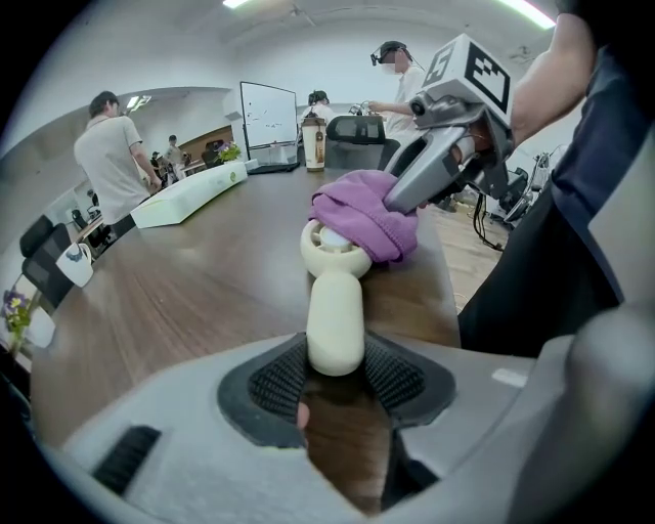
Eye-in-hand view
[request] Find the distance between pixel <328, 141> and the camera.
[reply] I'd estimate 828 mm.
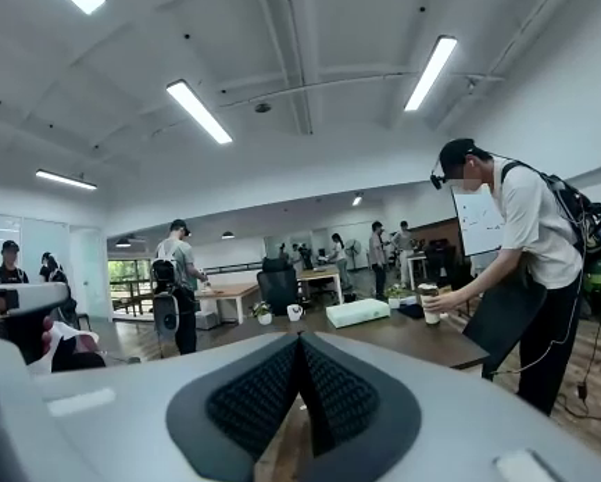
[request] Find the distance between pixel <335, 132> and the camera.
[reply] I'd estimate 3625 mm.
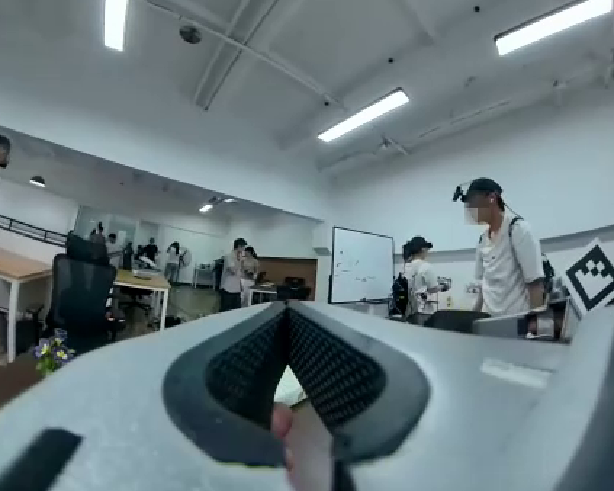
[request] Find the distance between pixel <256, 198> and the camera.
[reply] I'd estimate 3251 mm.
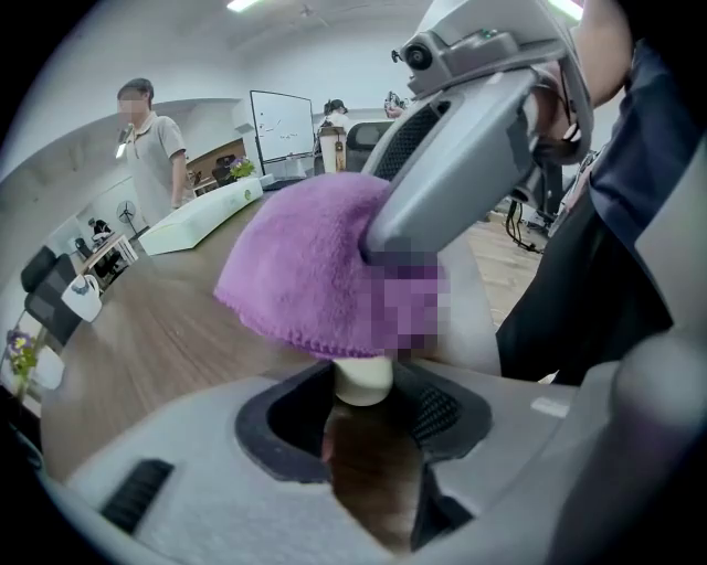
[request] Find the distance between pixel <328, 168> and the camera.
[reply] I'd estimate 493 mm.
